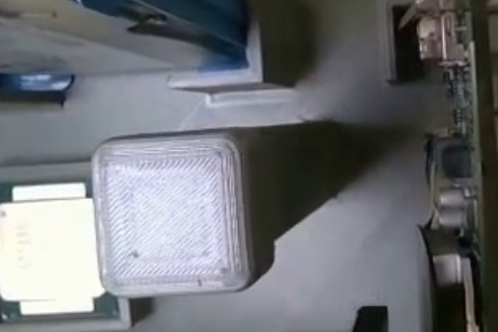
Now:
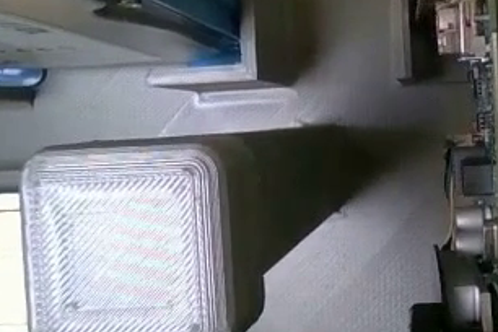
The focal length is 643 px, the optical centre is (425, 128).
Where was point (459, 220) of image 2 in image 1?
[442, 199]
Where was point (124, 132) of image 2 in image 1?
[145, 129]
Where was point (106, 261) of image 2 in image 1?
[157, 223]
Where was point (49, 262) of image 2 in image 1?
[114, 224]
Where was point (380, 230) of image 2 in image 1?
[373, 214]
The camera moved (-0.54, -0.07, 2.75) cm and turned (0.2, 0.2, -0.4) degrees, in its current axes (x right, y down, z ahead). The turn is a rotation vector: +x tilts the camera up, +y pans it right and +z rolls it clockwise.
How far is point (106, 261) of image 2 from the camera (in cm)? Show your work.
Match in image 1: (157, 223)
Lens distortion: small
Without the rotation = (157, 223) rotated by (-0.2, -0.2, 0.4) degrees = (154, 224)
Shift in x = 154 - 106 = 48 px
Pixels from centre = 154 - 425 = -271 px
Depth = (focal length × move right - pixels from centre × move ahead) / shift = (643 × (-0.54) - (-271) × 2.75) / 48 = (-347.22 - (-745.25)) / 48 = 398.03 / 48 = 8.3 cm
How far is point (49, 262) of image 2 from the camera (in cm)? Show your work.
Match in image 1: (114, 224)
Lens distortion: small
Without the rotation = (114, 224) rotated by (-0.2, -0.2, 0.4) degrees = (110, 224)
Shift in x = 110 - 49 = 61 px
Pixels from centre = 110 - 425 = -315 px
Depth = (focal length × move right - pixels from centre × move ahead) / shift = (643 × (-0.54) - (-315) × 2.75) / 61 = (-347.22 - (-866.25)) / 61 = 519.03 / 61 = 8.5 cm
